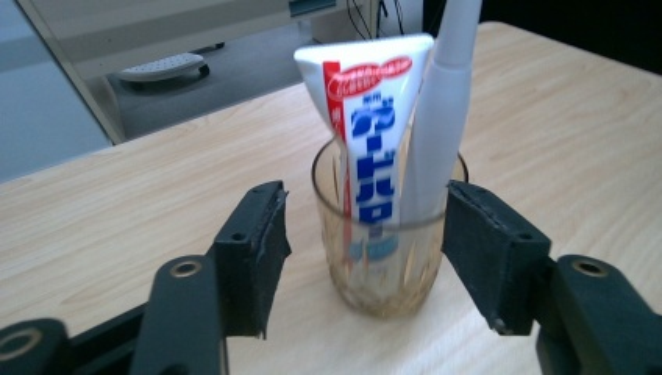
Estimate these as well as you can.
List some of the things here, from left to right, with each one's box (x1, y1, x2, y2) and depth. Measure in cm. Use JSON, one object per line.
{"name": "white toothpaste tube", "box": [294, 34, 434, 223], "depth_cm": 14.3}
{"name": "clear plastic cup", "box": [312, 141, 443, 317], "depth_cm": 18.6}
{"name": "white electric toothbrush", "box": [400, 0, 481, 223], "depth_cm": 13.9}

